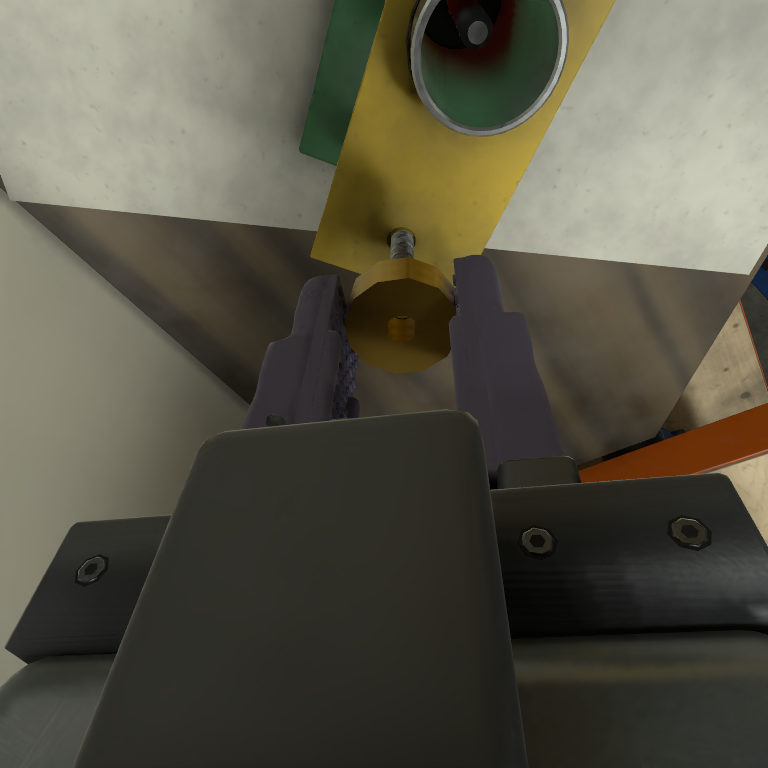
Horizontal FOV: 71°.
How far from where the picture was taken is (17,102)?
0.280 metres

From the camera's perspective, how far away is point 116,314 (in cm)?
35.2

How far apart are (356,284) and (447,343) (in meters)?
0.030

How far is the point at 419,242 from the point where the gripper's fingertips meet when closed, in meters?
0.046

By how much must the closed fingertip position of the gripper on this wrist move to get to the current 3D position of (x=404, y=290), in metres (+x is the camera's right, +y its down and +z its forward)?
(0.000, -0.002, -0.017)

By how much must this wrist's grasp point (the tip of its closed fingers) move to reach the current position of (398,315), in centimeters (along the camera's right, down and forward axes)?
(-0.2, 0.4, -1.2)

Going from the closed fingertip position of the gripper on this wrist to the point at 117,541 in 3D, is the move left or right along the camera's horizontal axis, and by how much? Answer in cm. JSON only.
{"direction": "left", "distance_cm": 4.4}

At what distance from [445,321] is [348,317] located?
26mm

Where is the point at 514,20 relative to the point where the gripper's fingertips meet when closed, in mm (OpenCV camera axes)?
(43, -112, 42)

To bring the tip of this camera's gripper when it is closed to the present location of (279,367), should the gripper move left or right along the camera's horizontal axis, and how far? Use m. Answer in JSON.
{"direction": "left", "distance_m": 0.029}

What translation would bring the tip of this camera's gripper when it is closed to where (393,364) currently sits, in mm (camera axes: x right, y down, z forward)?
(-3, 17, 0)

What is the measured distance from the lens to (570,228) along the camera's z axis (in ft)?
1.031

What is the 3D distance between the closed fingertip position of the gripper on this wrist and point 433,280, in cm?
1.8

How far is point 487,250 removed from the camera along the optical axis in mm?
326

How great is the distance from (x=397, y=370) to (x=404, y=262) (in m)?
0.032

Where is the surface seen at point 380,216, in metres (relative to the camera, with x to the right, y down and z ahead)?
(-0.001, -0.058, 0.186)

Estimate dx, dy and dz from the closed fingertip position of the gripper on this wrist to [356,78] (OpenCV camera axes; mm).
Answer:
(-18, -121, 96)

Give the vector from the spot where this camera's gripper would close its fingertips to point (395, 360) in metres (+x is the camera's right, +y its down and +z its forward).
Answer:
(-0.002, 0.015, -0.001)

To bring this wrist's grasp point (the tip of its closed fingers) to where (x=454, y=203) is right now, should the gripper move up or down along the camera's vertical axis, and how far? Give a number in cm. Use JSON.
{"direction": "up", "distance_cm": 3.9}

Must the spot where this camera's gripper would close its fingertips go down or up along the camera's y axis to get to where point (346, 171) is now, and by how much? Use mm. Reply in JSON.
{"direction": "up", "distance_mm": 47}
